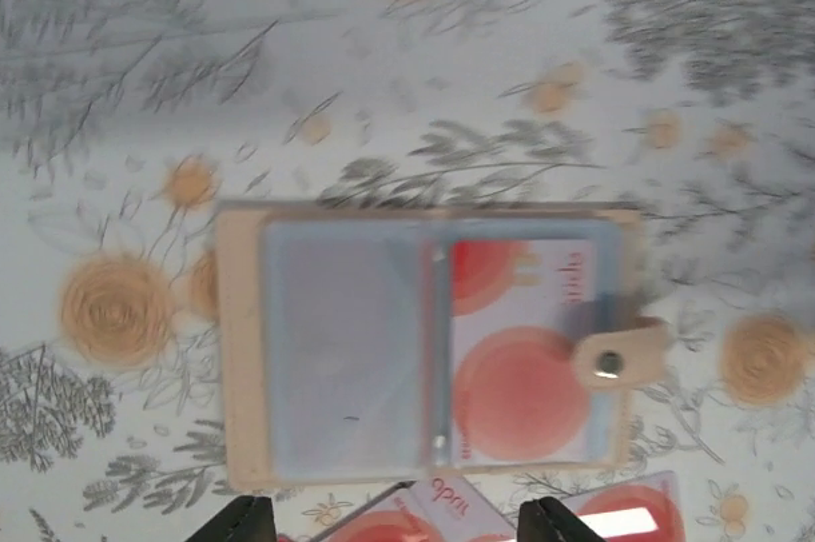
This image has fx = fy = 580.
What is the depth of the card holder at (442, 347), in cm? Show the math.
True size ≈ 16.4 cm
Opposite edges: (222, 348), (664, 327)
Size in the image = √((664 - 222)² + (348 - 327)²) = 442 px
Distance = focal length · true size / size in the image = 580 · 16.4 / 442 = 21.5 cm
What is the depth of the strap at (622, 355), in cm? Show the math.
True size ≈ 2.1 cm
Opposite edges: (614, 333), (635, 387)
Size in the image = √((635 - 614)² + (387 - 333)²) = 58 px
Distance = focal length · true size / size in the image = 580 · 2.1 / 58 = 21.0 cm
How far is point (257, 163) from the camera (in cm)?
20.8
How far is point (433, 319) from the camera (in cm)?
22.2
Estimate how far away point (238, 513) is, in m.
0.08
